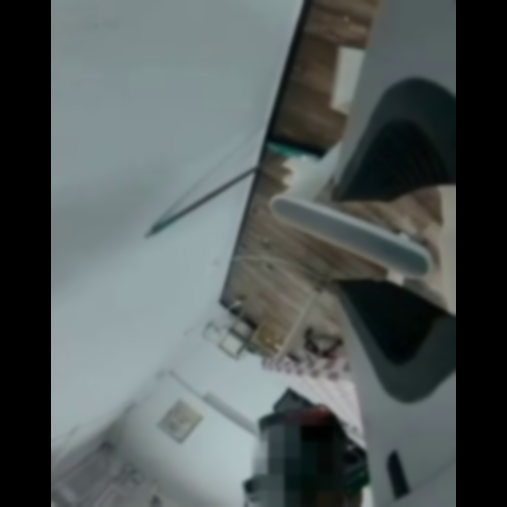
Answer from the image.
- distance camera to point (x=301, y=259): 4.8 feet
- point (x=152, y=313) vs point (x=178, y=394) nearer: point (x=152, y=313)
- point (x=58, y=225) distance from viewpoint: 1.0 feet
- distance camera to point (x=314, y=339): 7.5 feet
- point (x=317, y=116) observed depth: 2.4 feet
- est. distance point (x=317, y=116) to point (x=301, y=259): 3.1 feet
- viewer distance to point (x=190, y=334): 9.1 feet
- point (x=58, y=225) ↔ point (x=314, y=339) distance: 8.2 feet
